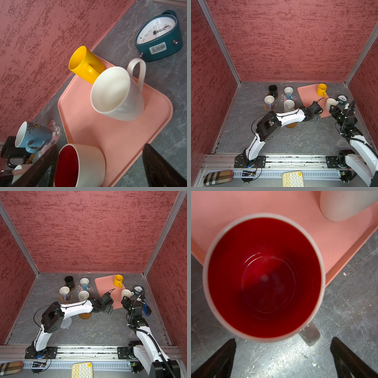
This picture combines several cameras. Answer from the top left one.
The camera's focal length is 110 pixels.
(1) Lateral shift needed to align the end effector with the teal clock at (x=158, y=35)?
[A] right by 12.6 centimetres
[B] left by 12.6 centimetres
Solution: A
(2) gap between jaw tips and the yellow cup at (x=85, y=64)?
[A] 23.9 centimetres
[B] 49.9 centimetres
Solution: A
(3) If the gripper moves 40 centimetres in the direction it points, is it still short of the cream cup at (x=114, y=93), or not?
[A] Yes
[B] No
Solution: B
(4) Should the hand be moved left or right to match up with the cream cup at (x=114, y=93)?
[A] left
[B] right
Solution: B
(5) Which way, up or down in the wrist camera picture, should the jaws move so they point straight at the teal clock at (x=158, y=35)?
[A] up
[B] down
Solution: A
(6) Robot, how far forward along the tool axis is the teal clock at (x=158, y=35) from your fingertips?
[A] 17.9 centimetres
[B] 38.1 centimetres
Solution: A
